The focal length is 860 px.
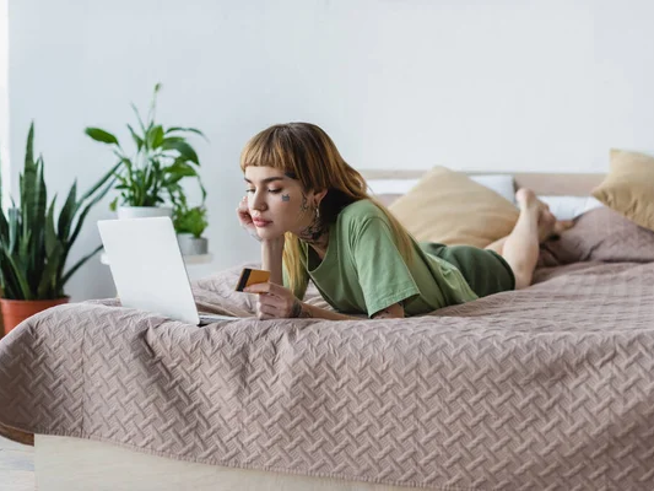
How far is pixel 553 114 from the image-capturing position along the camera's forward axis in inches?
137

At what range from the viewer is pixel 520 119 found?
11.5 feet

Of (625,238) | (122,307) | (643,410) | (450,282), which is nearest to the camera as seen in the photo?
(643,410)

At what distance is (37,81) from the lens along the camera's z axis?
13.3ft

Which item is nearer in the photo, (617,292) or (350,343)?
(350,343)

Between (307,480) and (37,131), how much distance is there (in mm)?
3054

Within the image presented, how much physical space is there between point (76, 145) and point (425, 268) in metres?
2.57

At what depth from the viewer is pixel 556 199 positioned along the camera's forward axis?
3.25 m

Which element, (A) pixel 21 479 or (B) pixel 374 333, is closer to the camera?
(B) pixel 374 333

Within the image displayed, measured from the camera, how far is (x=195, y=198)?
3950mm

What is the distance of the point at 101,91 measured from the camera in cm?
401

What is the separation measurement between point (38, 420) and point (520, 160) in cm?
243

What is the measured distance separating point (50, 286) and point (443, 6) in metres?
1.98

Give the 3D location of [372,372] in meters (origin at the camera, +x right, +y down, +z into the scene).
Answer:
(0.08, 0.21, 1.44)

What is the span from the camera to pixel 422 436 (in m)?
1.41

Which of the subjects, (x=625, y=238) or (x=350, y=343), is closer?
(x=350, y=343)

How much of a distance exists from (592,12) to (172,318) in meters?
2.41

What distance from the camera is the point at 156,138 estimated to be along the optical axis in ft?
11.6

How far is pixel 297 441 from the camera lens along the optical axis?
1.47 metres

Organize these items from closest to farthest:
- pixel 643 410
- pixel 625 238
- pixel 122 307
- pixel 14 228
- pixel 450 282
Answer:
pixel 643 410
pixel 122 307
pixel 450 282
pixel 625 238
pixel 14 228

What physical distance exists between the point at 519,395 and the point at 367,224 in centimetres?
52

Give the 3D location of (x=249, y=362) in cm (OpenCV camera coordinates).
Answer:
(-13, 20, 151)

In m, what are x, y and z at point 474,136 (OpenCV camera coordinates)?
(0.61, -0.45, 3.58)
